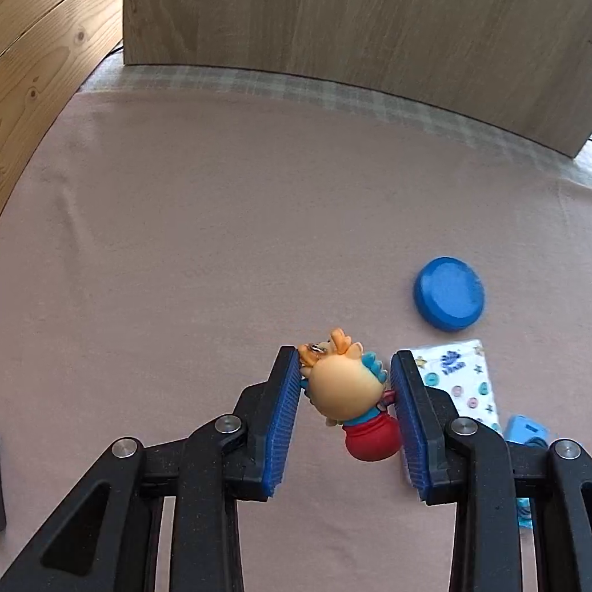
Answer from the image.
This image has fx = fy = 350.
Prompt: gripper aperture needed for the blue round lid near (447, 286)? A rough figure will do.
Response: I'd put it at 49mm.

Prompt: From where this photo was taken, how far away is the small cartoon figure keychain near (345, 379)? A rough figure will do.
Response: Maybe 107mm.

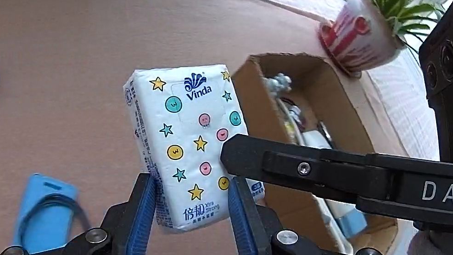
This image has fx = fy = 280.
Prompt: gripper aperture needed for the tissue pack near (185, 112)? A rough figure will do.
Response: I'd put it at 48mm.

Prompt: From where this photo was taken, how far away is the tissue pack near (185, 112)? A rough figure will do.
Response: Maybe 115mm.

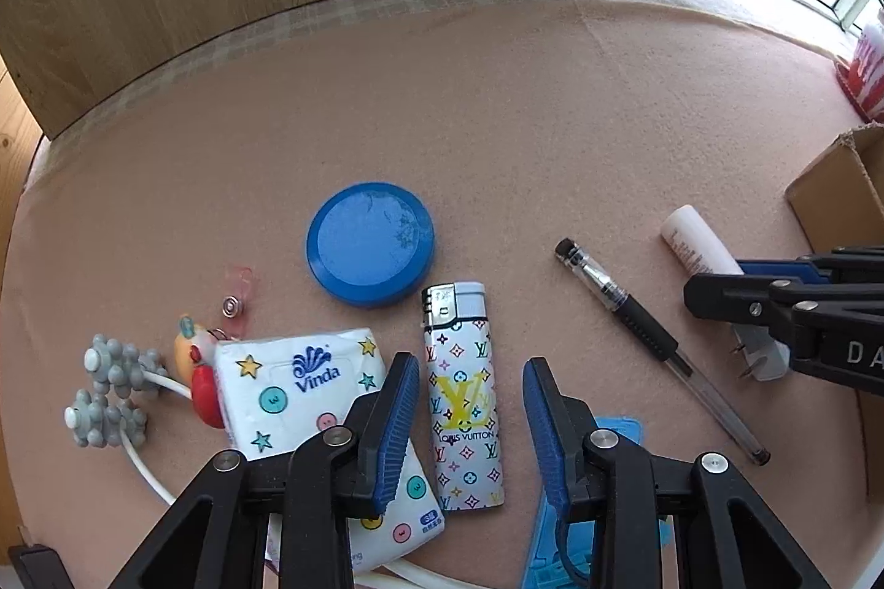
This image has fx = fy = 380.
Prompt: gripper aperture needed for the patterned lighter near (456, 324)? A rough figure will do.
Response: I'd put it at 22mm.

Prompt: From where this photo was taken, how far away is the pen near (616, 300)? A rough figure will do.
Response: Maybe 139mm.

